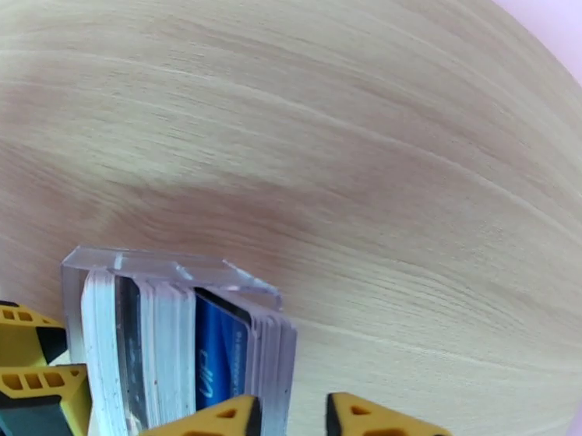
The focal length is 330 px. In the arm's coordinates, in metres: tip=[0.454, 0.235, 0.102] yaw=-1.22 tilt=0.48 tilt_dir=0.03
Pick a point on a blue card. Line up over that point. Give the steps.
Blue card: at (220, 358)
Going straight down, the gripper lands at: (289, 386)
Error right in the picture ~ -0.023 m
Error up in the picture ~ 0.009 m
Picture right, in the arm's axes = (cos(yaw), sin(yaw)) = (cos(-1.22), sin(-1.22)) = (0.344, -0.939)
Picture up, in the arm's axes = (-sin(yaw), cos(yaw)) = (0.939, 0.344)
Move = error right * picture right + error up * picture up = -0.023 * (0.344, -0.939) + 0.009 * (0.939, 0.344) = (0.001, 0.025) m
Target = tip + move = (0.454, 0.235) + (0.001, 0.025) = (0.455, 0.260) m
Distance to move = sqrt(0.001**2 + 0.025**2) = 0.025 m
Lined up before moving (within 0.02 m)? 0.025 >= 0.02, so no
